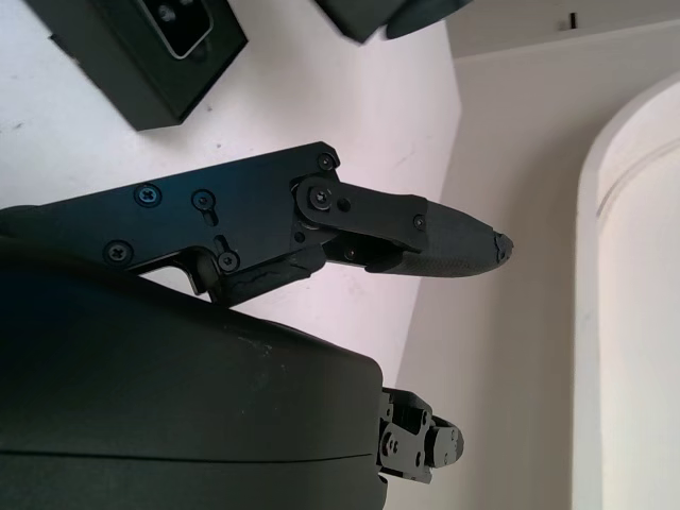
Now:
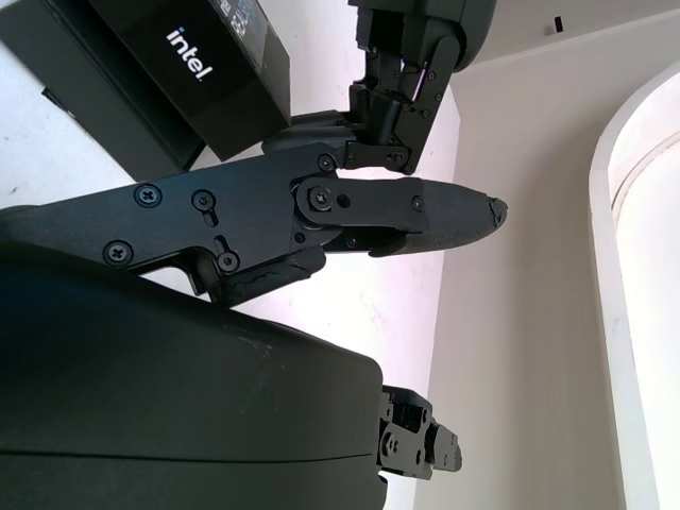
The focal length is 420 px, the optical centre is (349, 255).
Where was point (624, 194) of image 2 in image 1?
[613, 198]
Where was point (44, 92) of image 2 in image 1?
[51, 38]
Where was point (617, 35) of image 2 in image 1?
[629, 38]
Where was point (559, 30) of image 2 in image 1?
[573, 26]
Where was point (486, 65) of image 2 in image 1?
[496, 56]
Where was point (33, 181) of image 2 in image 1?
[36, 119]
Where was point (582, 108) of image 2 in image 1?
[585, 109]
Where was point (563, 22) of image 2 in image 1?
[578, 19]
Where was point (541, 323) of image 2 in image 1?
[518, 314]
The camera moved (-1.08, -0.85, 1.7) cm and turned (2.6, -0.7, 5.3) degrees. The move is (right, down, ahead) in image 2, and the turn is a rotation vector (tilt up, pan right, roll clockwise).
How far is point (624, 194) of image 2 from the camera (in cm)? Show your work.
Same point in image 1: (613, 198)
Lens distortion: small
Corrected for the turn = (613, 198) rotated by (-2.6, 0.7, -5.3) degrees = (613, 193)
Disparity in x = 613 − 624 = -11 px
Pixels from centre = 613 − 349 = 264 px
Depth = (focal length × move right − pixels from centre × move ahead) / disparity = (420 × (-1.08) − 264 × 1.7) / (-11) = (-453.6 − 448.8) / (-11) = -902.4 / (-11) = 82.0 cm
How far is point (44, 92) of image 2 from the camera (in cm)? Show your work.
Same point in image 1: (51, 38)
Lens distortion: small
Corrected for the turn = (51, 38) rotated by (-2.6, 0.7, -5.3) degrees = (47, 90)
Disparity in x = 47 − 44 = 3 px, too small to triangulate
Depth by eye ≈ 18.4 cm
